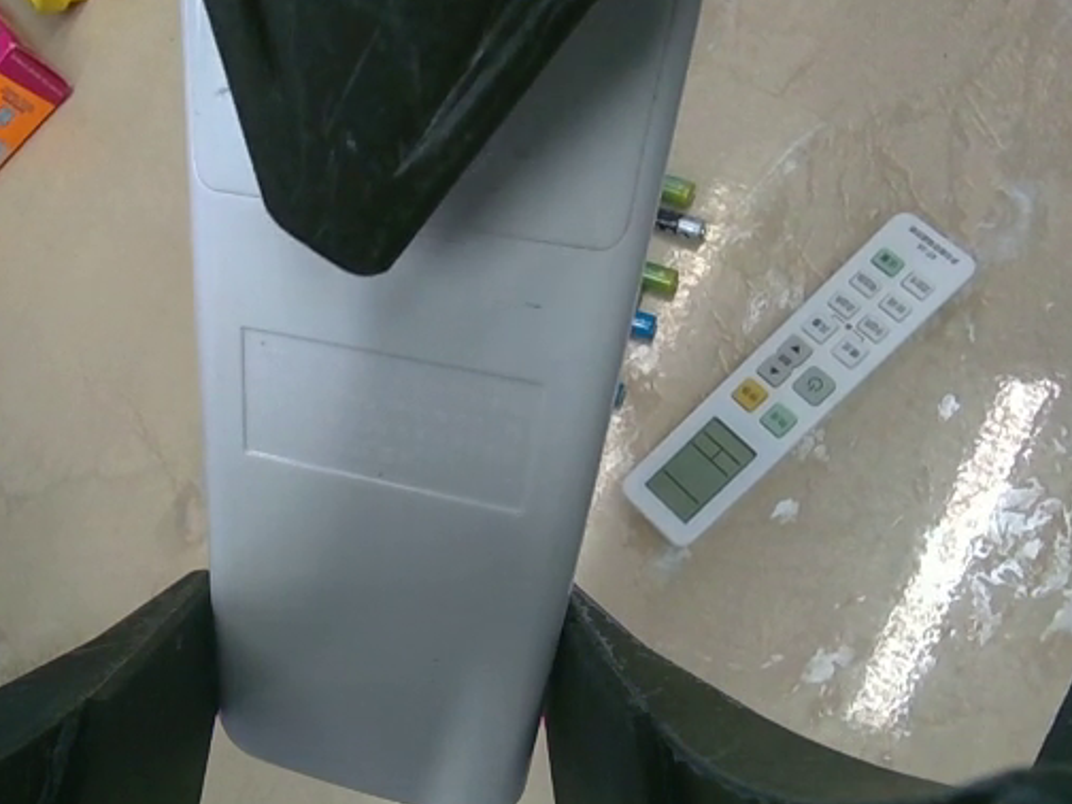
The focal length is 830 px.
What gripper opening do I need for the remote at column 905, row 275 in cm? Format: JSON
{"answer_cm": 3.4}

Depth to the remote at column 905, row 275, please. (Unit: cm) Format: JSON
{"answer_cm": 30.0}

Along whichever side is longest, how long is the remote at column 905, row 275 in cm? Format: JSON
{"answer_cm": 14.8}

